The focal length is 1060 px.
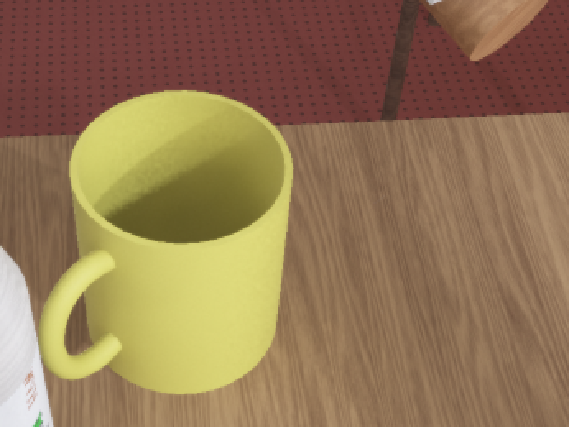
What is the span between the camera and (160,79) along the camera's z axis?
6.663ft

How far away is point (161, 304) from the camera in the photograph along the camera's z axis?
1.373ft

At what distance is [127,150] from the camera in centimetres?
46.1

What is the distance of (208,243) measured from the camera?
0.40 meters

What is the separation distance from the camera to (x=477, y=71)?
2110mm

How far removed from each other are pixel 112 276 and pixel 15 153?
168mm

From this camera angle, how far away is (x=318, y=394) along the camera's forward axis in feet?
1.55

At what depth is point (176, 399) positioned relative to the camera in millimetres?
464

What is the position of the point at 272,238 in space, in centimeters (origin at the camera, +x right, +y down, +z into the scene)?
(-0.5, 1.0, 41.9)

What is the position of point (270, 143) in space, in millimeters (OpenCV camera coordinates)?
(-6, -29, 443)

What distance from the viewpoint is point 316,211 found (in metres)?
0.55
